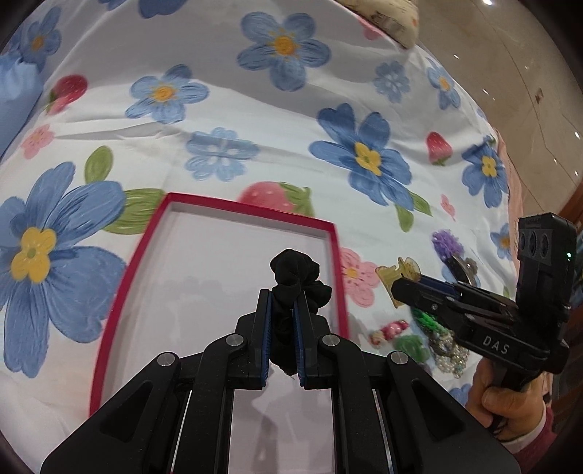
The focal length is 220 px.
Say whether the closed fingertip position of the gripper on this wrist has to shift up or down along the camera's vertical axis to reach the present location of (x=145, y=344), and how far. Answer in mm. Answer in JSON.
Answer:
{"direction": "down", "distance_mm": 58}

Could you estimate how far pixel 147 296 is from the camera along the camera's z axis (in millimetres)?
183

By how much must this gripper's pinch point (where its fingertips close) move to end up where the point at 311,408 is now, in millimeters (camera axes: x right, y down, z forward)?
(28, 118, 30)

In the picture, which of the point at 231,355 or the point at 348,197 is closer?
the point at 231,355

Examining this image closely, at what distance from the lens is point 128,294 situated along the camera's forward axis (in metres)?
0.171

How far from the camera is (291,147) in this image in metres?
0.365

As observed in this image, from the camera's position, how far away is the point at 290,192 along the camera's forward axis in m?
0.309

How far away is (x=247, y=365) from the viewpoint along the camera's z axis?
0.070 metres

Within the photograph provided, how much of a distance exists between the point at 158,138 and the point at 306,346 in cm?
34.5

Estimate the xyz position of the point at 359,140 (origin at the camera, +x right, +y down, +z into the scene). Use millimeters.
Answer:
(176, -222, 446)

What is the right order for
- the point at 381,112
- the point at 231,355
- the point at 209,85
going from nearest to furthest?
the point at 231,355, the point at 209,85, the point at 381,112

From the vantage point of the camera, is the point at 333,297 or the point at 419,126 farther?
the point at 419,126

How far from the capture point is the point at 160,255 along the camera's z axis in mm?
215

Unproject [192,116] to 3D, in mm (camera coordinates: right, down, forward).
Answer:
(-144, -202, 308)

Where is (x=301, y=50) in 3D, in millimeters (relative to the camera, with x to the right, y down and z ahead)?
(38, -349, 304)

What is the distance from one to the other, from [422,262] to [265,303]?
337 millimetres

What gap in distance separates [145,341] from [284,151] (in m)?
0.325

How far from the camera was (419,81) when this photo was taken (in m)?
0.380

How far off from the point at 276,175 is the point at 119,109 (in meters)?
0.303

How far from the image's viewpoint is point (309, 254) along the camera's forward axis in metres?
0.273

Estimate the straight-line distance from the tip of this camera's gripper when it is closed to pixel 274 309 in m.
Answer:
0.017

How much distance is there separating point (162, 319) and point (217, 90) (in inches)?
14.52

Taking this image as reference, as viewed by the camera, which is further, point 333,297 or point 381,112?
point 381,112

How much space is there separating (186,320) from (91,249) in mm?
131

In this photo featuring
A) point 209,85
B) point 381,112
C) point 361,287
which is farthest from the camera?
point 381,112

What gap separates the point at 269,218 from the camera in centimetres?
27.4

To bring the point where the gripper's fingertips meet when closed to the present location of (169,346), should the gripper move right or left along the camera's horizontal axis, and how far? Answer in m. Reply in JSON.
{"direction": "left", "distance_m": 0.098}
